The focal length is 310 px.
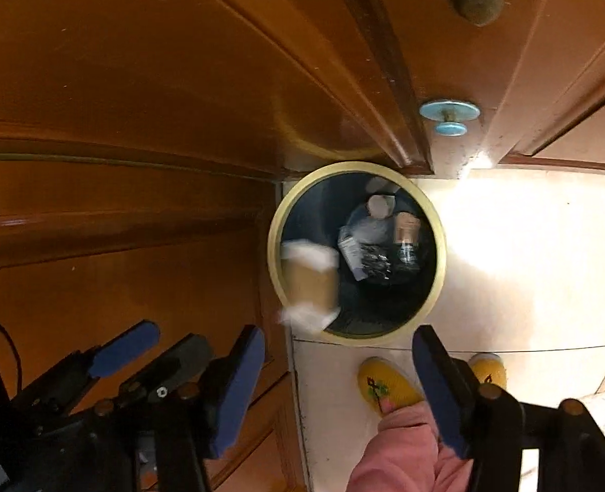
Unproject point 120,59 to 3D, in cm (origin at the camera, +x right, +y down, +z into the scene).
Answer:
(-8.7, -8.5, 10.3)

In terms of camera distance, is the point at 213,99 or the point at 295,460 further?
the point at 295,460

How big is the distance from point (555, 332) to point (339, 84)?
643 millimetres

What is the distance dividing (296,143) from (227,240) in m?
0.246

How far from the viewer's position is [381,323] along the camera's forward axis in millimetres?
416

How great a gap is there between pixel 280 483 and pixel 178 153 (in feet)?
2.418

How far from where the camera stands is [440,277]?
1.119ft

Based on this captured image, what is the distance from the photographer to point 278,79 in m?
0.149

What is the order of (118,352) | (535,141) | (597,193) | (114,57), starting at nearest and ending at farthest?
(114,57), (118,352), (535,141), (597,193)

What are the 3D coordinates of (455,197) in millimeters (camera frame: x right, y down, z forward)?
(291, -94, 527)

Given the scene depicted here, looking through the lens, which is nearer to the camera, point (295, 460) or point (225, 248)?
point (225, 248)

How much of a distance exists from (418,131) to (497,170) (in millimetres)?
371

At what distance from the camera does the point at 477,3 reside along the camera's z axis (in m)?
0.056

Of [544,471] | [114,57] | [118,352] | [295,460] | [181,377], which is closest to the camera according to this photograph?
[544,471]

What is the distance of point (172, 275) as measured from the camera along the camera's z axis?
1.278 ft

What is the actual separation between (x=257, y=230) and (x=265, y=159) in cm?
20.4

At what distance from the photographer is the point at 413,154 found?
336 mm

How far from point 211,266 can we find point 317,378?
410 mm

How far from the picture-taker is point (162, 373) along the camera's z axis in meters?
0.123

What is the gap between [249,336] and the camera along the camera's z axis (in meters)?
0.111

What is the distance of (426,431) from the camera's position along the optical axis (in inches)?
18.08

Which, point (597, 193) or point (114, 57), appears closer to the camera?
point (114, 57)

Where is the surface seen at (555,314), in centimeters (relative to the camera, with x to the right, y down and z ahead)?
(51.1, 14.2, 45.3)
